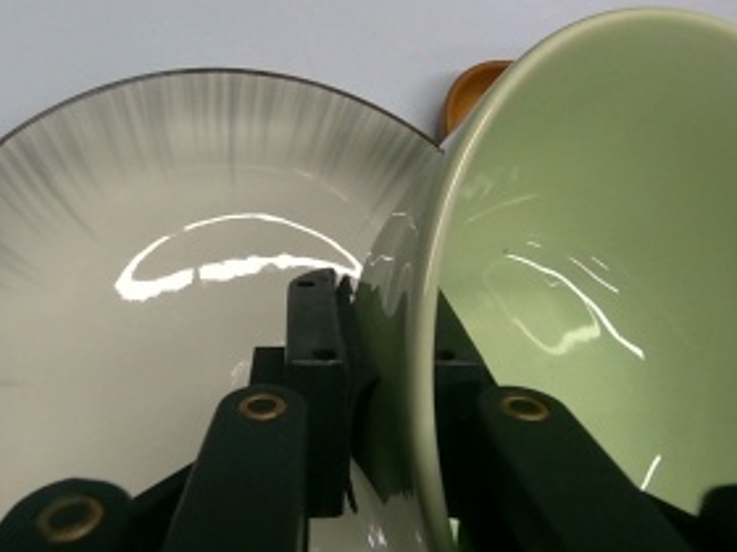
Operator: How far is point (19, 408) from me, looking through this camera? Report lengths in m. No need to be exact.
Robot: Looks like 0.14 m.
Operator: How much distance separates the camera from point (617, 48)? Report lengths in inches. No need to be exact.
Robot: Looks like 4 in.
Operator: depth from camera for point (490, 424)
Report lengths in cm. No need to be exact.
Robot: The depth is 7 cm.
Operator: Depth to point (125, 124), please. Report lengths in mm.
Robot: Its depth is about 153 mm.
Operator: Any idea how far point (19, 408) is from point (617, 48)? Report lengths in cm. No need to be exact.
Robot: That's roughly 16 cm.
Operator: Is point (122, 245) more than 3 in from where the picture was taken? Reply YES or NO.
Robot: YES
